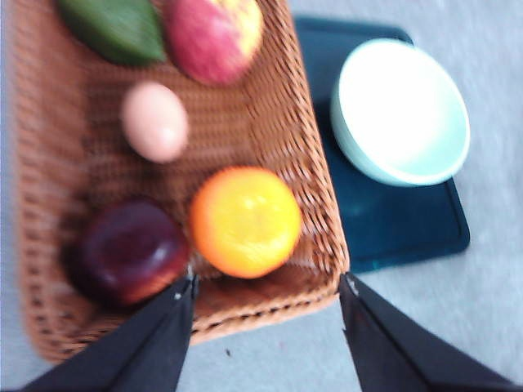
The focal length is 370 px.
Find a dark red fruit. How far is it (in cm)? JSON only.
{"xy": [131, 252], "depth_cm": 21.0}
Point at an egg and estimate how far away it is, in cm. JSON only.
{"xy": [155, 122], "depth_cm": 25.7}
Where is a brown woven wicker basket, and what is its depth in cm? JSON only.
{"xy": [75, 163], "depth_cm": 25.5}
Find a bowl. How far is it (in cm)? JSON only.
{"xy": [400, 118], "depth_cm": 39.2}
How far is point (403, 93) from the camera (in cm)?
38.6
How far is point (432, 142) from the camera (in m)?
0.371
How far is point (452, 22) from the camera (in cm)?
48.8
